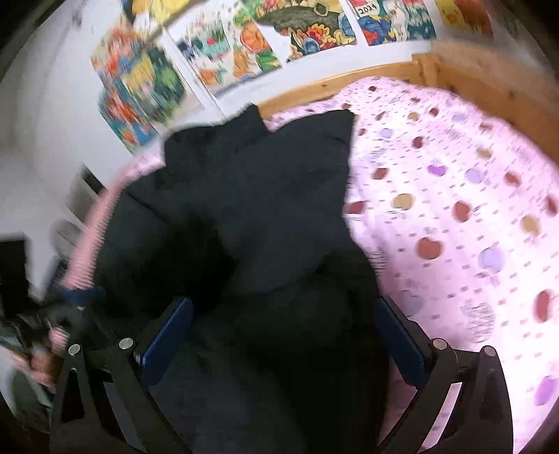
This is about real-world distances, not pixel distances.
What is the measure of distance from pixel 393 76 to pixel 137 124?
1014 millimetres

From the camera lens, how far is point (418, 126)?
14.3 centimetres

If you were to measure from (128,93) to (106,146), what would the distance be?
392 mm

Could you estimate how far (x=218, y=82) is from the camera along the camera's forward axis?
1.910 ft

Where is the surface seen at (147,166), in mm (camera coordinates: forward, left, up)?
(447, 339, 181)

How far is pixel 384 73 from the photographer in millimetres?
440

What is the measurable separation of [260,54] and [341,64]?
25.8 centimetres

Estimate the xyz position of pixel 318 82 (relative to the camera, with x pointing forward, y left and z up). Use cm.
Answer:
(51.3, -11.2, 46.2)

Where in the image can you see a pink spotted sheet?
[454, 216]

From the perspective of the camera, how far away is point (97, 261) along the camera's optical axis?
0.177m

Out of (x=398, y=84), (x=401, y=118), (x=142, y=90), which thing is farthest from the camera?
(x=142, y=90)

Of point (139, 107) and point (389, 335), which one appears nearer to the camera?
point (389, 335)

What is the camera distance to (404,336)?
65 mm

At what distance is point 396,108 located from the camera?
0.574 feet

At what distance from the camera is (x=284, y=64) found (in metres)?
0.523

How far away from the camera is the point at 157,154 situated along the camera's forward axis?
0.460 meters

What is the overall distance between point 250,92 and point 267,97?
0.062 m

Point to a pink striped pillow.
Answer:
[94,241]

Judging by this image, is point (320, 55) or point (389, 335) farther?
point (320, 55)
